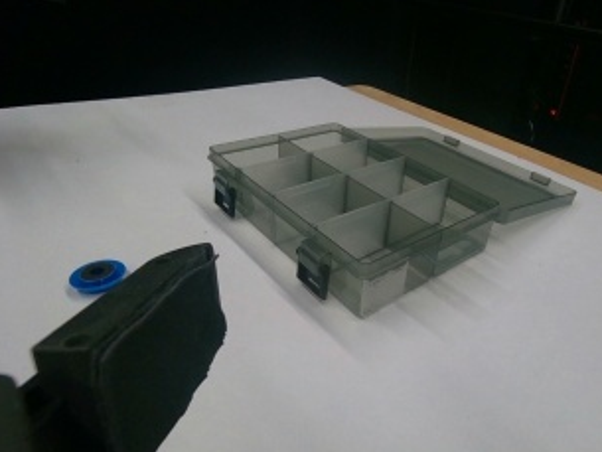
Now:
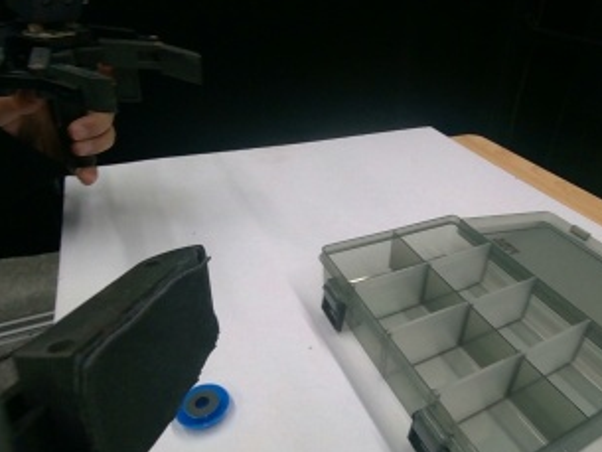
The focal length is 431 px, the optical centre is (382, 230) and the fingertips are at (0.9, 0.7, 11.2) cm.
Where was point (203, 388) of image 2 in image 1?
[96, 261]
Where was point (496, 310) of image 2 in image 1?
[374, 186]
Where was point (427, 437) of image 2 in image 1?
[309, 261]
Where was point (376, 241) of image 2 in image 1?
[263, 144]
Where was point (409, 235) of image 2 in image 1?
[296, 140]
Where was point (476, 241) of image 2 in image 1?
[356, 139]
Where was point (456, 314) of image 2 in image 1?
[336, 185]
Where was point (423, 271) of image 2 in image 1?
[307, 159]
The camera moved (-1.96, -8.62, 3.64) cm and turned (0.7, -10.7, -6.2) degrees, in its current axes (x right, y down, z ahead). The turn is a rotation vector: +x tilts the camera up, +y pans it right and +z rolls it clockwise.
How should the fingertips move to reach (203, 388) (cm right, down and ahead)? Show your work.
In image 1: (96, 261)
Lens distortion: small
With the camera's turn undone = (96, 261) rotated by (-0.7, 10.7, 6.2) degrees = (198, 239)
Shift in y = 239 - 388 = -149 px
Pixels from centre = 239 - 230 = 9 px
Depth = (focal length * move down - pixels from centre * move ahead) / shift = (431 * (-8.62) - 9 * 3.64) / (-149) = (-3715.22 - 32.76) / (-149) = -3747.98 / (-149) = 25.2 cm
Right of the camera = (x - centre x) * depth / focal length = (203 - 382) * 25.2 / 431 = -10.5 cm
Down from the camera = (y - centre y) * depth / focal length = (388 - 230) * 25.2 / 431 = 9.2 cm
Offset = (right, down, depth) - fingertips = (-10.5, 9.2, 25.2) - (0.9, 0.7, 11.2) = (-11.4, 8.5, 14.0) cm
Would the fingertips close on that exact spot? no
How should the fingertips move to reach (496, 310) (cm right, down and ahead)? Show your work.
In image 1: (374, 186)
Lens distortion: small
With the camera's turn undone = (374, 186) rotated by (-0.7, 10.7, 6.2) degrees = (460, 194)
Shift in y = 194 - 310 = -116 px
Pixels from centre = 194 - 230 = -36 px
Depth = (focal length * move down - pixels from centre * move ahead) / shift = (431 * (-8.62) - (-36) * 3.64) / (-116) = (-3715.22 - (-131.04)) / (-116) = -3584.18 / (-116) = 30.9 cm
Right of the camera = (x - centre x) * depth / focal length = (496 - 382) * 30.9 / 431 = 8.2 cm
Down from the camera = (y - centre y) * depth / focal length = (310 - 230) * 30.9 / 431 = 5.7 cm
Offset = (right, down, depth) - fingertips = (8.2, 5.7, 30.9) - (0.9, 0.7, 11.2) = (7.3, 5.0, 19.7) cm
Would the fingertips close on that exact spot? no
